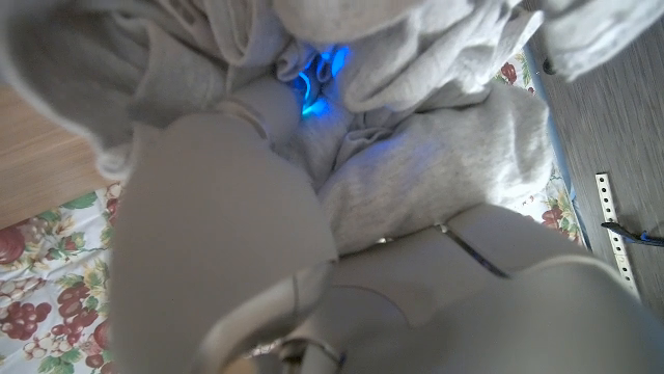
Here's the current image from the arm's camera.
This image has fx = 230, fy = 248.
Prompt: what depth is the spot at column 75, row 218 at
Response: 38.2 cm

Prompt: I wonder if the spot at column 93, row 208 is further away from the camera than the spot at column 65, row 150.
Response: yes

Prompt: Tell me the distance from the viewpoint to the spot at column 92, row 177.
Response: 32.4 cm

